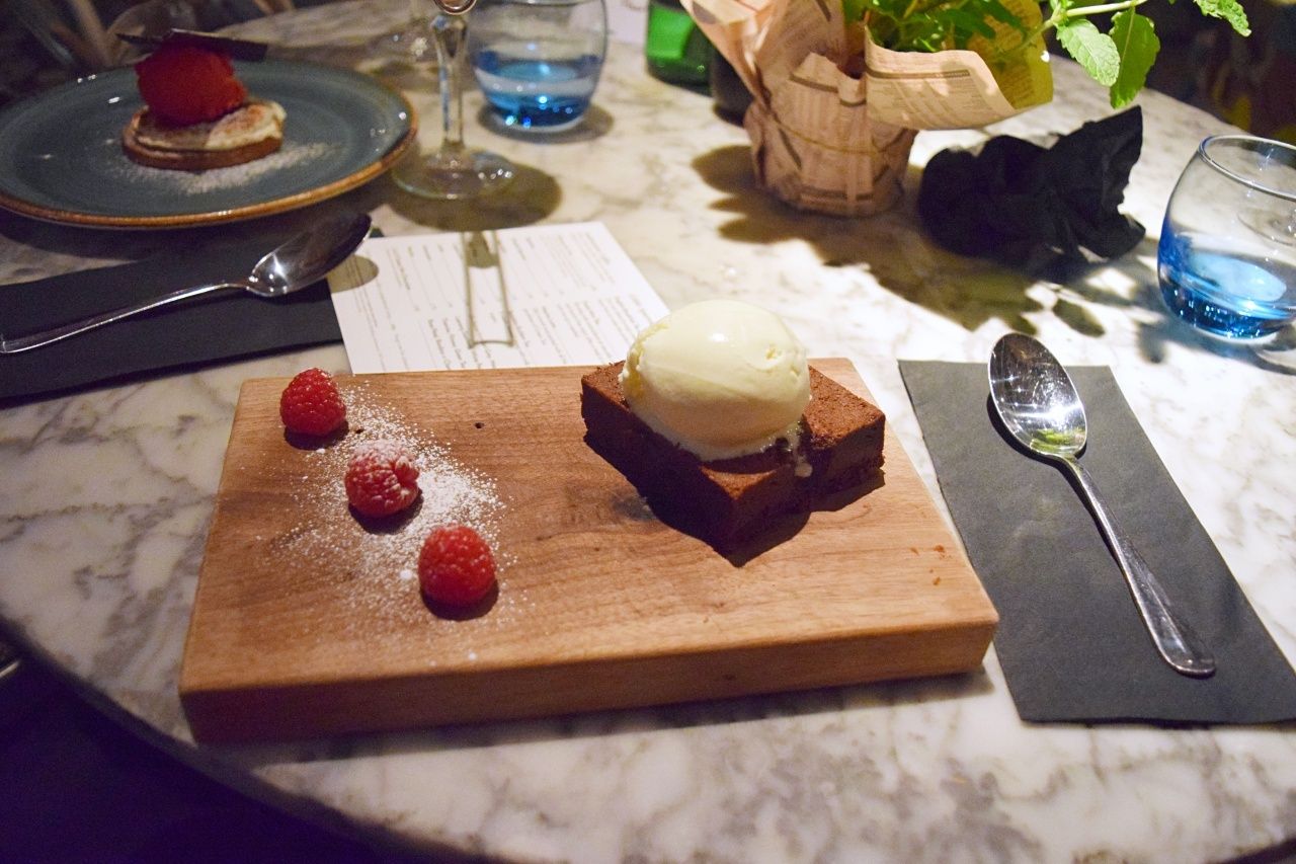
How wide is the brownie slice at x=736, y=479 where the fingers would close on it?

roughly 6.8 cm

I'm about to grab the scoop of vanilla ice cream at x=718, y=379. How wide is it?

roughly 6.5 cm

real length of the brownie slice at x=736, y=479?

roughly 10.0 cm

